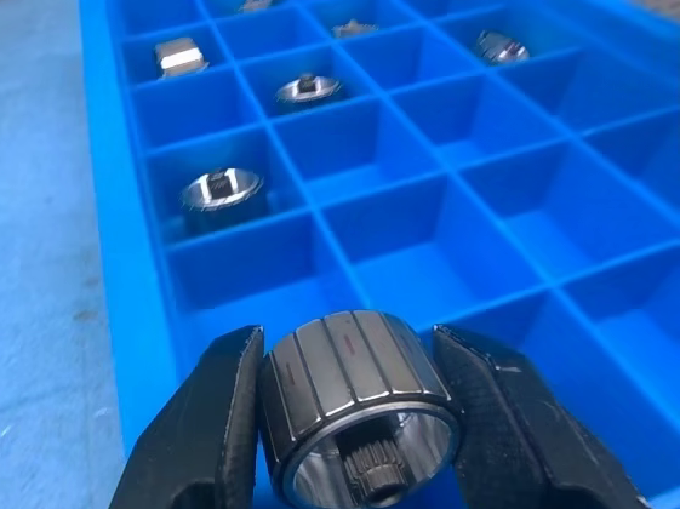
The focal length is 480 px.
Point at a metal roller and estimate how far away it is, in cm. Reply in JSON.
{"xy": [359, 407], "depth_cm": 7.6}
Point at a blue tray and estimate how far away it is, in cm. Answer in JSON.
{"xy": [118, 261], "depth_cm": 12.2}
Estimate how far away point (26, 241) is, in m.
0.208
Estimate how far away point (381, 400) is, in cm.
7.6
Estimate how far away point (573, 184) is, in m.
0.174
